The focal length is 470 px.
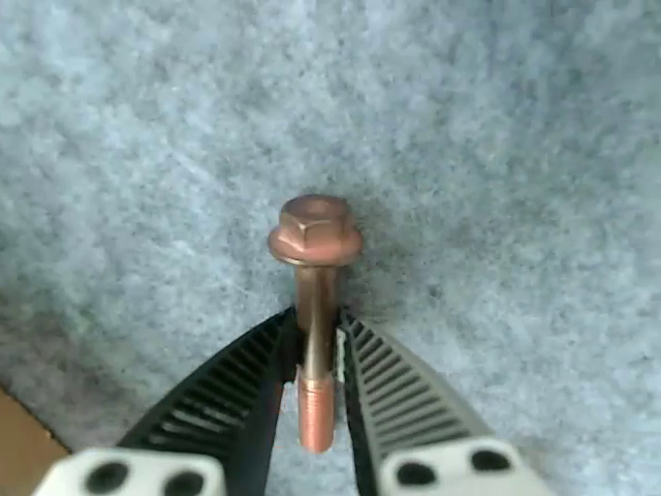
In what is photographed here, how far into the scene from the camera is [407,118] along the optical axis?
0.330ft

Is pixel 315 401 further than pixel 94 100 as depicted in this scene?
Yes

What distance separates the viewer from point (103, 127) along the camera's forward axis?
10.0cm

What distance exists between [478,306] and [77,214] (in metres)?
0.100

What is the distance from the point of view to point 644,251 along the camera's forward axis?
115 mm

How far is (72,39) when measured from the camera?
0.305 feet

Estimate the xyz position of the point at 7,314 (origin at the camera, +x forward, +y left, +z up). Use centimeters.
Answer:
(11.7, 8.1, -1.7)

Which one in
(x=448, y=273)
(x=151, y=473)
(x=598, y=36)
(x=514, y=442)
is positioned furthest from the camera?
(x=514, y=442)

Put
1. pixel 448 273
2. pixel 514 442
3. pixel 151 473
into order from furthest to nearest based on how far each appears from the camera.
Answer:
pixel 514 442 → pixel 448 273 → pixel 151 473

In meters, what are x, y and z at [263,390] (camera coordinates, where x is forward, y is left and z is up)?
(0.098, 0.014, -0.030)

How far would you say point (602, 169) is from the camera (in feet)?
0.350

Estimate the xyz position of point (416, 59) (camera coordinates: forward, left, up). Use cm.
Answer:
(9.6, -1.8, 3.9)

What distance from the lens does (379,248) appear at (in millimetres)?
113

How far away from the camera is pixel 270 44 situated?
0.094 m

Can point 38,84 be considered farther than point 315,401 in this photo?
No

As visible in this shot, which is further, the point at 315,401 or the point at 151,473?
the point at 315,401

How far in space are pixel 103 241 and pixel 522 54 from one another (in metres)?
0.101

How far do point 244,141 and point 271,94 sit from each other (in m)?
0.012

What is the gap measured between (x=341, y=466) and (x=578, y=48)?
0.412 ft

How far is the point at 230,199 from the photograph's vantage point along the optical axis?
107 millimetres

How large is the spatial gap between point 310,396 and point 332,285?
0.033 m

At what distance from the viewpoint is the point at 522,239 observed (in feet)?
0.371
